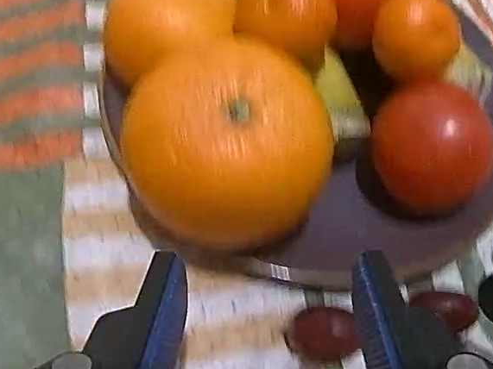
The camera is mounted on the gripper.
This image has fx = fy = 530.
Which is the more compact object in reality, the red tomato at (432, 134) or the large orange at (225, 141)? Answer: the red tomato
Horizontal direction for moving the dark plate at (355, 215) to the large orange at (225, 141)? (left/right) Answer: left
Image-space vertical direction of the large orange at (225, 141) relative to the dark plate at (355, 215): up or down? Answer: up
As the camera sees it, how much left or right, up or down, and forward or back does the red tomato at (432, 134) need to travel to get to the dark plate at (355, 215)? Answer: 2.3 centimetres to the left, 3.2 centimetres down, 2.6 centimetres forward
